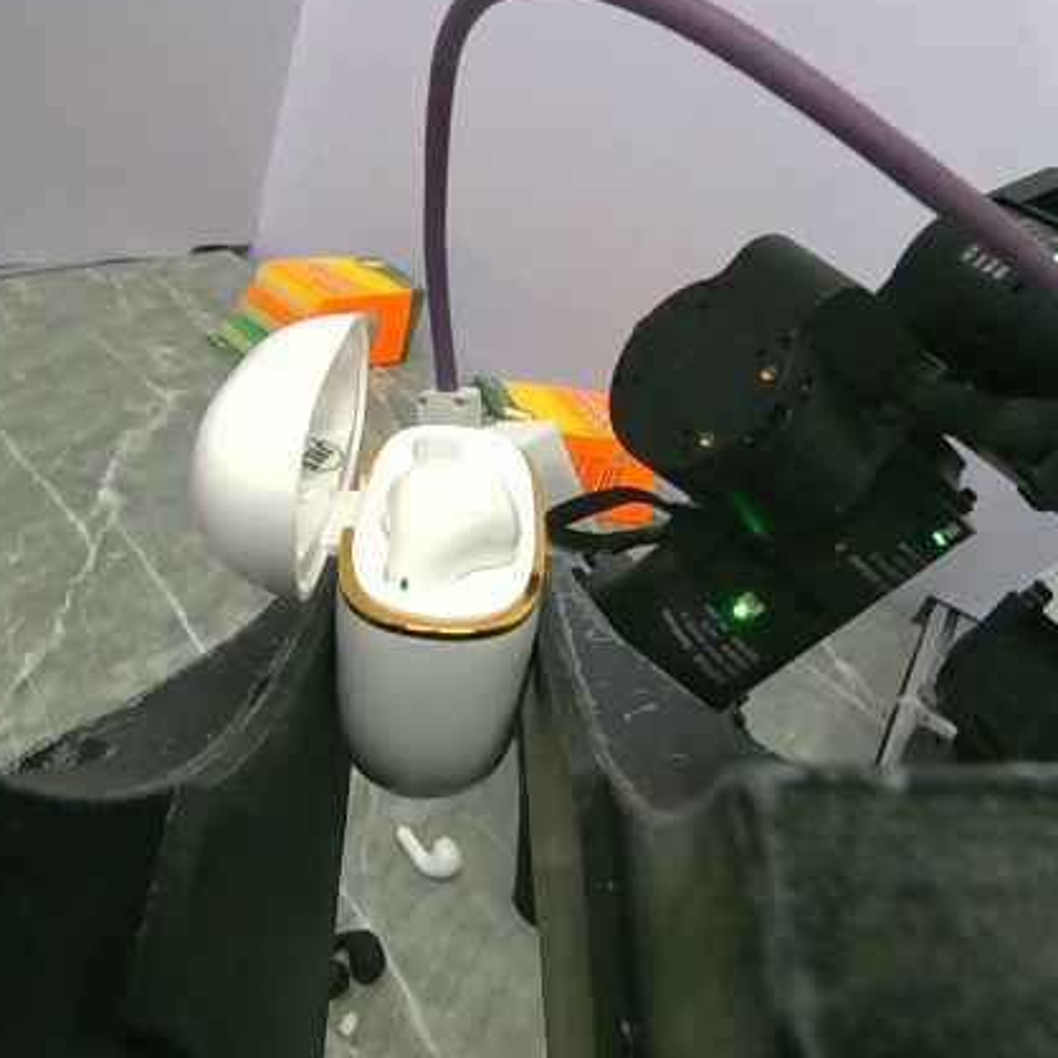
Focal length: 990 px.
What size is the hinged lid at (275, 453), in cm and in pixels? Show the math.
Real span ~ 3.3 cm
Opposite edges: (256, 583), (296, 323)
Span in pixels = sqrt((296 - 256)**2 + (583 - 323)**2) = 263 px
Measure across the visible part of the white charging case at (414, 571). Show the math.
Real span ~ 5.4 cm
Opposite edges: (264, 343), (515, 723)
Span in pixels = sqrt((515 - 264)**2 + (723 - 343)**2) = 455 px
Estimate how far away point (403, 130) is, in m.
0.888
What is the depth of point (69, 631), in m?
0.469
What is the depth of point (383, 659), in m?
0.106
